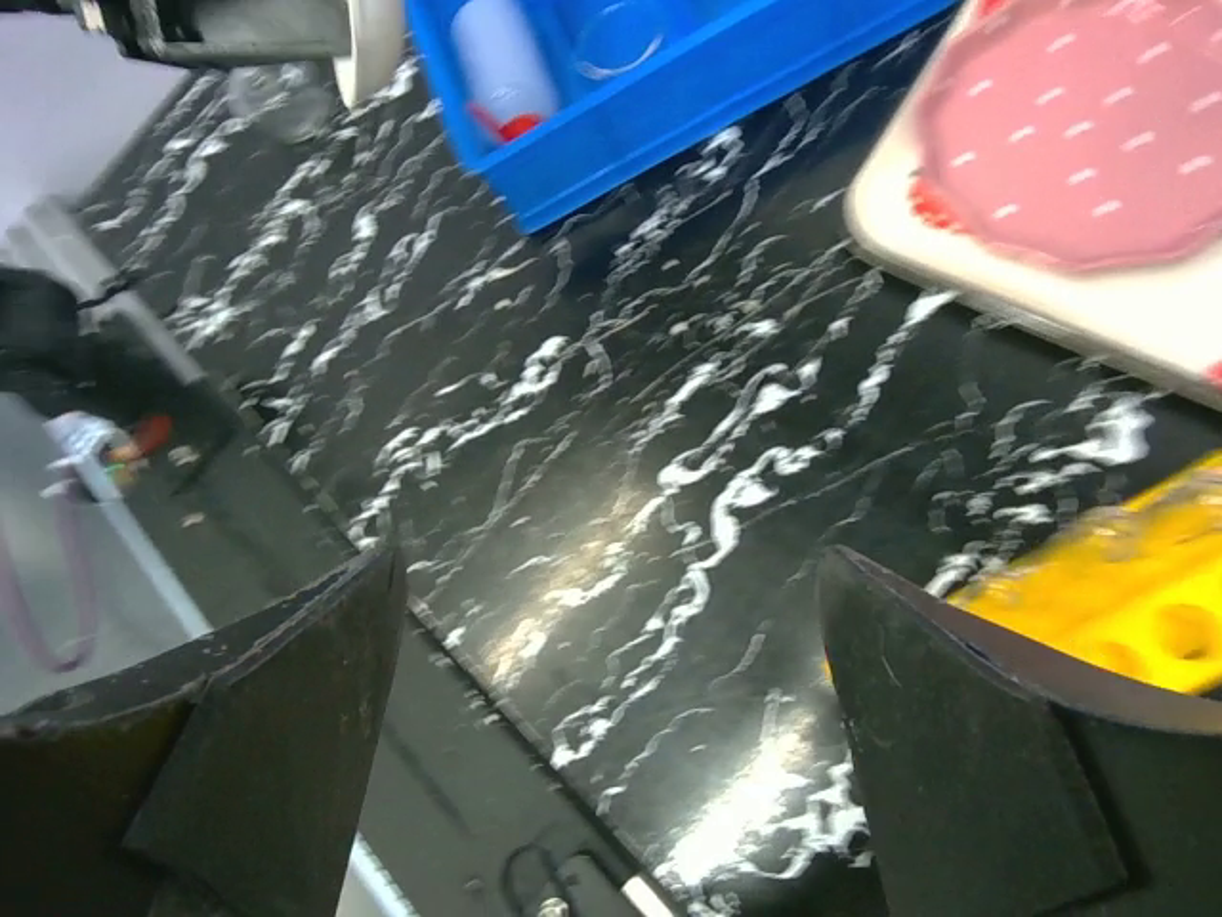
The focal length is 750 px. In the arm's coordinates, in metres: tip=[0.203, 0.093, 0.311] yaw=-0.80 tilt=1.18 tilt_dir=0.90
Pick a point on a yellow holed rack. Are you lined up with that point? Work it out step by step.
Yellow holed rack: at (1121, 593)
Spot straight below the gripper: (776, 646)
Gap right in the picture ≈ 0.159 m
Gap up in the picture ≈ 0.014 m
Picture right, in the arm's axes = (cos(yaw), sin(yaw)) = (cos(-0.80), sin(-0.80)) = (0.697, -0.717)
Picture up, in the arm's axes = (-sin(yaw), cos(yaw)) = (0.717, 0.697)
Move = gap right * picture right + gap up * picture up = 0.159 * (0.697, -0.717) + 0.014 * (0.717, 0.697) = (0.121, -0.104) m
Goal = tip + move = (0.203, 0.093) + (0.121, -0.104) = (0.324, -0.011) m
Length of the move = sqrt(0.121^2 + (-0.104)^2) = 0.160 m
Lined up (within 0.02 m)? 0.160 >= 0.02, so no
